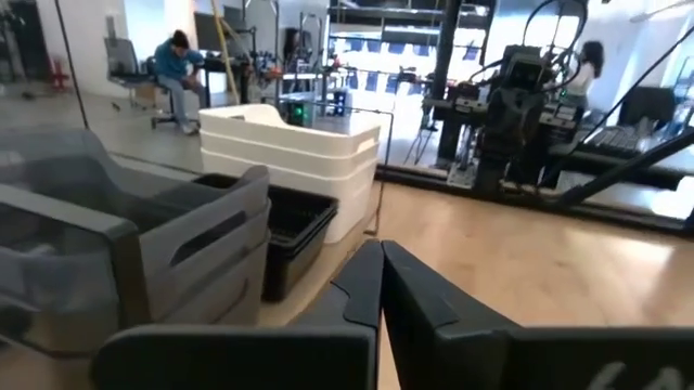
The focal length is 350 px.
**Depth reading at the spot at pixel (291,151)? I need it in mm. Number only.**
386

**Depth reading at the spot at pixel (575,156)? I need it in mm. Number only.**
925

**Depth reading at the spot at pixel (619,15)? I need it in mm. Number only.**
3019

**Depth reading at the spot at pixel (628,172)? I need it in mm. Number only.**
631

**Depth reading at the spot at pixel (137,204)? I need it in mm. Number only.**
271

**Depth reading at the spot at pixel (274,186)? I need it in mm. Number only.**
384

